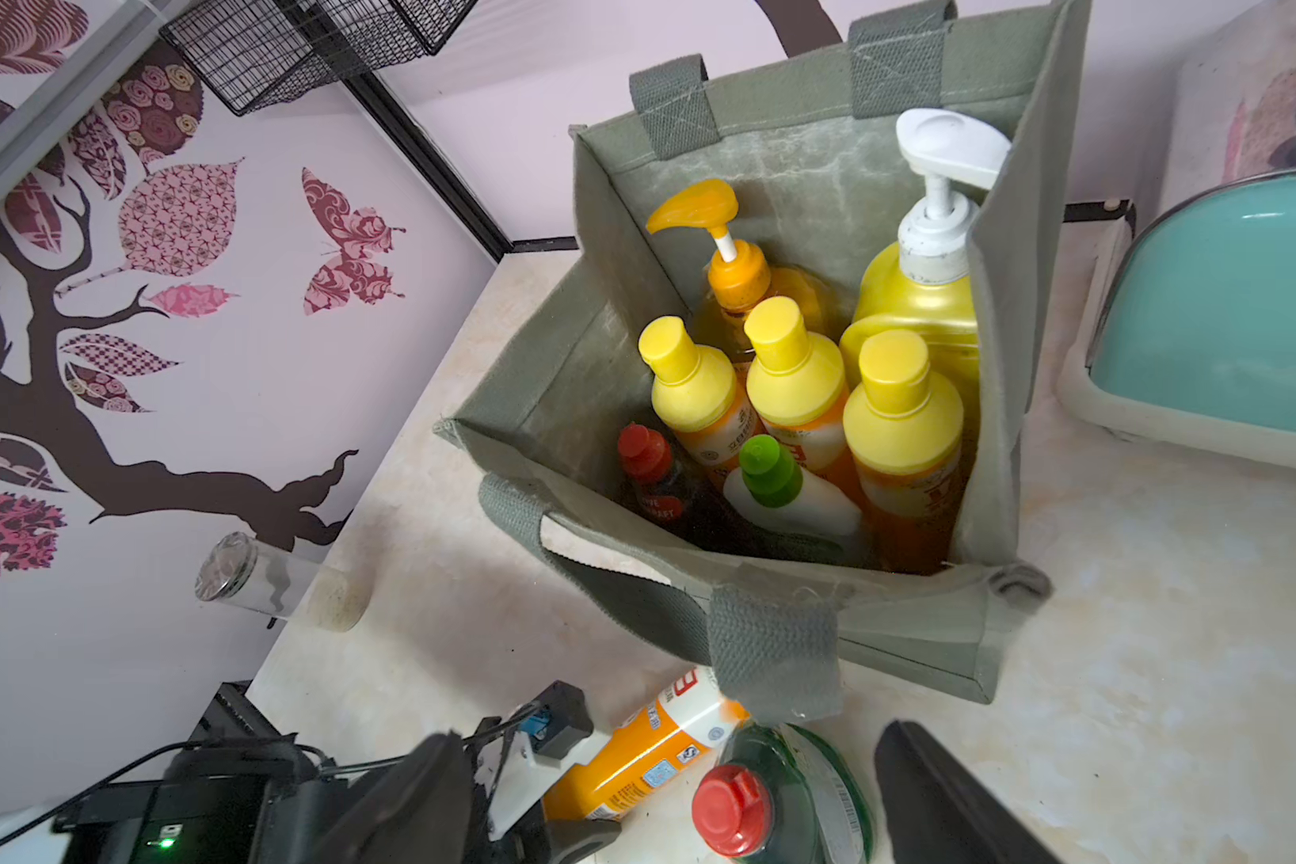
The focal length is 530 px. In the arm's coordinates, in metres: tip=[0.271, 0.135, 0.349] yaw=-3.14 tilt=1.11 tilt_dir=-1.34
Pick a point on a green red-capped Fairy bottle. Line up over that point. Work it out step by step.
Green red-capped Fairy bottle: pixel (788, 814)
Spot straight below the gripper: (885, 829)
Offset right in the image: about -0.025 m
Offset up in the image: about 0.001 m
Image right, in the arm's axes = (cos(yaw), sin(yaw)) = (cos(-3.14), sin(-3.14)) = (-1.000, -0.002)
Image up, in the arm's axes = (-sin(yaw), cos(yaw)) = (0.002, -1.000)
Move = offset right * image right + offset up * image up = -0.025 * (-1.000, -0.002) + 0.001 * (0.002, -1.000) = (0.025, -0.001) m
Goal = tip + move = (0.271, 0.135) + (0.025, -0.001) = (0.296, 0.134) m
Distance to move = sqrt(0.025^2 + (-0.001)^2) = 0.025 m
Lined up before the move (within 0.02 m)? 0.025 >= 0.02, so no
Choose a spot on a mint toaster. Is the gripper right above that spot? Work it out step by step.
Mint toaster: pixel (1281, 329)
Spot straight below the gripper: (885, 829)
Offset right in the image: about 0.251 m
Offset up in the image: about 0.200 m
Image right, in the arm's axes = (cos(yaw), sin(yaw)) = (cos(-3.14), sin(-3.14)) = (-1.000, -0.002)
Image up, in the arm's axes = (-sin(yaw), cos(yaw)) = (0.002, -1.000)
Move = offset right * image right + offset up * image up = 0.251 * (-1.000, -0.002) + 0.200 * (0.002, -1.000) = (-0.251, -0.201) m
Goal = tip + move = (0.271, 0.135) + (-0.251, -0.201) = (0.020, -0.066) m
Distance to move = sqrt((-0.251)^2 + (-0.201)^2) = 0.322 m
Lined up (within 0.02 m)? 0.322 >= 0.02, so no
